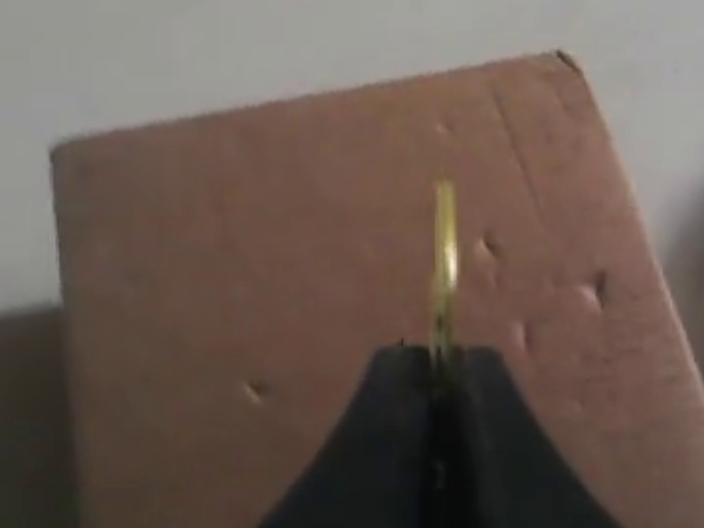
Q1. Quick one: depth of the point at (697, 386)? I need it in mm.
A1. 215 mm

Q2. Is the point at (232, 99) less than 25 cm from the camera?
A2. nope

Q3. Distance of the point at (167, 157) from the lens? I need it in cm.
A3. 23.4 cm

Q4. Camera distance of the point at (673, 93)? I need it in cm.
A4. 36.1 cm

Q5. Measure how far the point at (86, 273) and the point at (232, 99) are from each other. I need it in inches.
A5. 5.9 in

